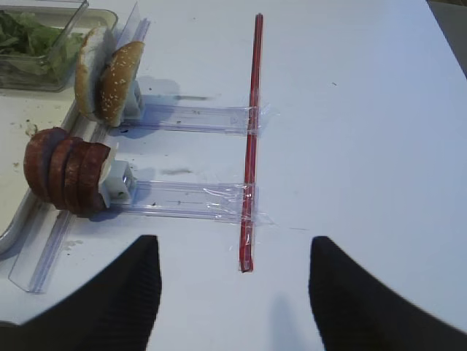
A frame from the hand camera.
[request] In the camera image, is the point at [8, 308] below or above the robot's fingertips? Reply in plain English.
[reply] In the camera image, the point at [8, 308] is below the robot's fingertips.
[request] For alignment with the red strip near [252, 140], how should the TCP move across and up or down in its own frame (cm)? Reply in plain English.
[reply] To line the gripper up with the red strip near [252, 140] in its own frame, it should move 2.0 centimeters to the right and 4.4 centimeters down.
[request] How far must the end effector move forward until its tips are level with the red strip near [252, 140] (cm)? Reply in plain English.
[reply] The approach depth from the fingertips to the red strip near [252, 140] is about 27.0 centimeters.
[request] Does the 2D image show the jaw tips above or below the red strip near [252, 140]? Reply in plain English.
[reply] The jaw tips appear below the red strip near [252, 140] in the 2D image.
